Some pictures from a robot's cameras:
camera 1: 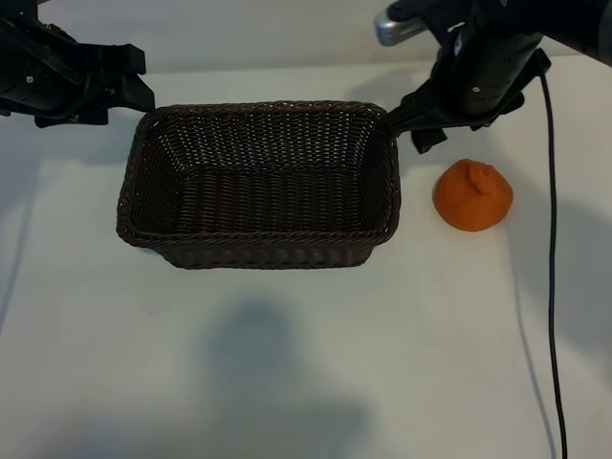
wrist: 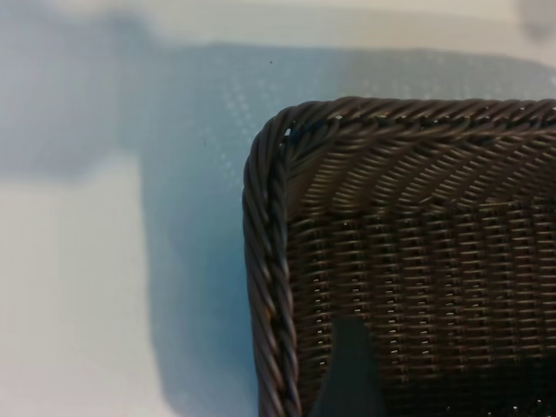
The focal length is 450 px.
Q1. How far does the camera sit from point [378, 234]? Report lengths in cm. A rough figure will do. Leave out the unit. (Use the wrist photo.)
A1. 22

